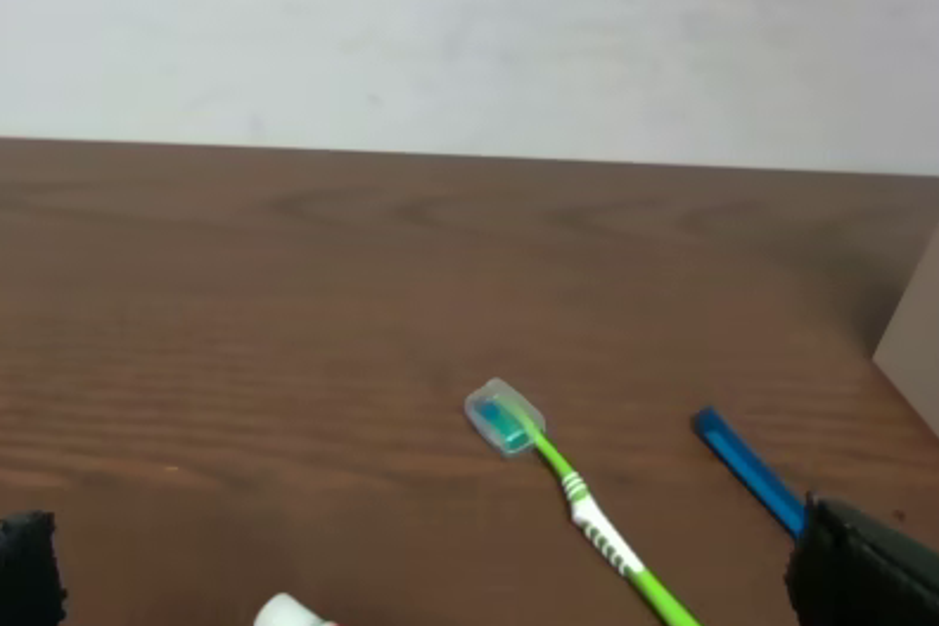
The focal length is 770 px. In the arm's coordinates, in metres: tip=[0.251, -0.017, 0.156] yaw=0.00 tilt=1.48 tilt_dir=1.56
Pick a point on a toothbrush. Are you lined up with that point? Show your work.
Toothbrush: at (610, 541)
Going straight down, the gripper lands: below the image
Gap right in the image ≈ 0.093 m
Gap up in the image ≈ 0.137 m
Image right, in the arm's axes = (cos(yaw), sin(yaw)) = (cos(0.00), sin(0.00)) = (1.000, 0.000)
Image up, in the arm's axes = (-sin(yaw), cos(yaw)) = (0.000, 1.000)
Move = gap right × image right + gap up × image up = 0.093 × (1.000, 0.000) + 0.137 × (0.000, 1.000) = (0.093, 0.137) m
Target = tip + move = (0.251, -0.017) + (0.093, 0.137) = (0.344, 0.120) m
Distance to move = √(0.093² + 0.137²) = 0.166 m
Lined up (within 0.02 m)? 0.166 ≥ 0.02, so no
